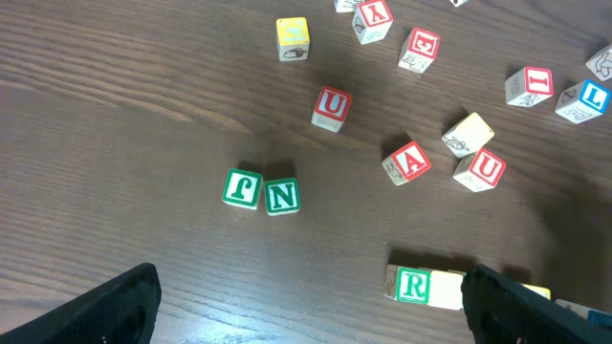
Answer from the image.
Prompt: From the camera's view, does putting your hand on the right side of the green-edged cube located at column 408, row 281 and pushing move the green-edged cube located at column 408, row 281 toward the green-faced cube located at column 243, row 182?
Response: yes

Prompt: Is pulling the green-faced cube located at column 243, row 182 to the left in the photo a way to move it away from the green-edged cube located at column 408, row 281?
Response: yes

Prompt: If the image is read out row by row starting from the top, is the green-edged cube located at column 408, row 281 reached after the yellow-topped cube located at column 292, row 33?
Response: yes

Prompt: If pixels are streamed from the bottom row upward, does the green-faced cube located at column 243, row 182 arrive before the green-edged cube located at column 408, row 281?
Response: no

